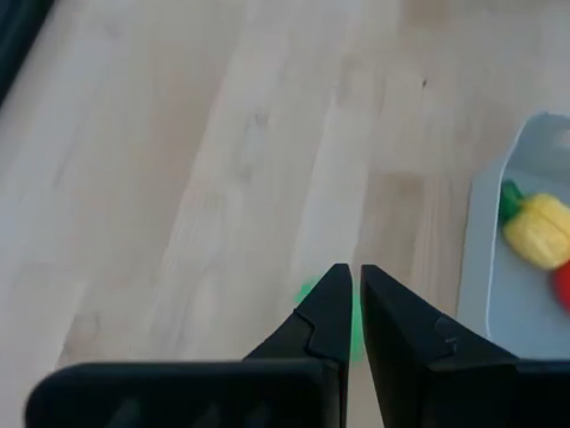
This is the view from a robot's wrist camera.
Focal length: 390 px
I need to know: is pixel (114,81) nearer the camera than pixel (567,293) is? Yes or no?
No
Estimate the distance from the camera to pixel (469,230).
11.5 inches
How far is pixel (159,82) from where the picture was taken?
13.0 inches
How far off is pixel (306,169) from whoever took this picture?
12.3 inches
